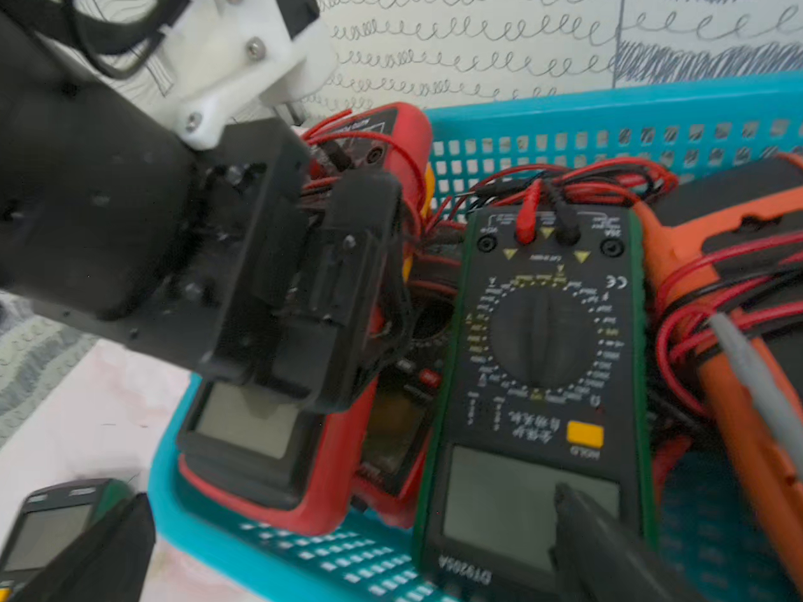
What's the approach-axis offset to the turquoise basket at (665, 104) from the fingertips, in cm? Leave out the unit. 17.3
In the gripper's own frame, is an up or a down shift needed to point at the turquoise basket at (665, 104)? up
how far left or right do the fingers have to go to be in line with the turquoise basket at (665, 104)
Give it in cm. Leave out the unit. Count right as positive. 16.3
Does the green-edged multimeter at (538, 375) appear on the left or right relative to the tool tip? right
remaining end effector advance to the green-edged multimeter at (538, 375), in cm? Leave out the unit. 8.2
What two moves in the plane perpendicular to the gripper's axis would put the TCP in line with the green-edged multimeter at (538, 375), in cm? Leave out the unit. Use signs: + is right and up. [8.1, -2.9]
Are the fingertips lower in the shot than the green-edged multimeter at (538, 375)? yes
